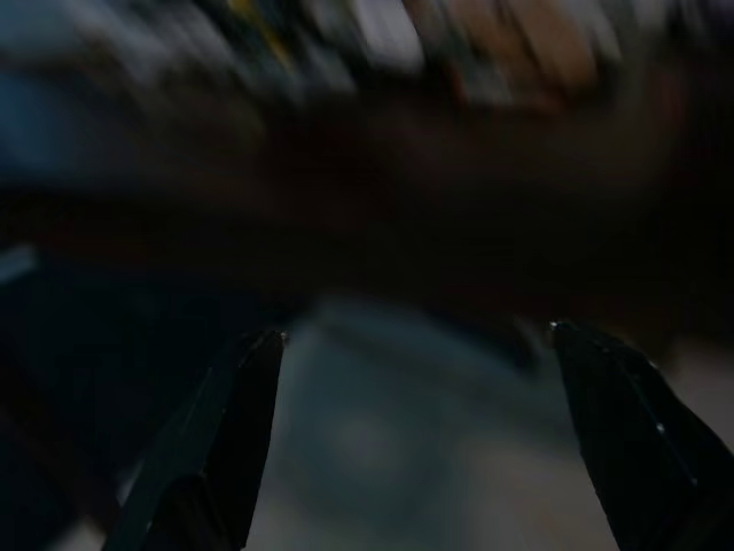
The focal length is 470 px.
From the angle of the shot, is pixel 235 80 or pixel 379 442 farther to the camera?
pixel 379 442

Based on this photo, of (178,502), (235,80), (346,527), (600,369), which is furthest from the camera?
(346,527)

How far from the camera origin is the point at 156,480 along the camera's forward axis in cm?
6.5

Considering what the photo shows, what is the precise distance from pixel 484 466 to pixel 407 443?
13.6cm

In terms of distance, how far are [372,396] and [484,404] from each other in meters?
0.202

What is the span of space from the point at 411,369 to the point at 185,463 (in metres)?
0.832

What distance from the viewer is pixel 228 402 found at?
0.246 ft

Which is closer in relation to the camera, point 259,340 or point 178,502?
point 178,502

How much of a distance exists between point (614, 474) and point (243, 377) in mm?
66

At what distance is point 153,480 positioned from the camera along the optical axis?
65 mm

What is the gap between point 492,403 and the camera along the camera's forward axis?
84.1 centimetres

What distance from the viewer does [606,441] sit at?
83 mm

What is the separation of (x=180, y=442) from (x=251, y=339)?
0.028m

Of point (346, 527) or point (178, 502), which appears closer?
point (178, 502)

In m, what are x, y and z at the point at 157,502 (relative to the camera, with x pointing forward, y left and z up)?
(0.061, 0.028, -0.030)

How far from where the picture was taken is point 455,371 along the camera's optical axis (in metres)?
0.870

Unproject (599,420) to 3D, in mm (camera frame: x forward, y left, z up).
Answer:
(87, -42, -27)

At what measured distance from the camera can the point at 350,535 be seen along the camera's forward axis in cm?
78.9

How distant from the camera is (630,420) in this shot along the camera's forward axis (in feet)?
0.254

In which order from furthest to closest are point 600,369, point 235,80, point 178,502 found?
point 235,80 → point 600,369 → point 178,502

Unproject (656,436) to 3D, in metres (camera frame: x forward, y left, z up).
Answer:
(0.071, -0.043, -0.025)

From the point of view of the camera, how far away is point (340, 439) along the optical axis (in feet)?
2.756

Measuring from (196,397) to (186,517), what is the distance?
1.9 cm
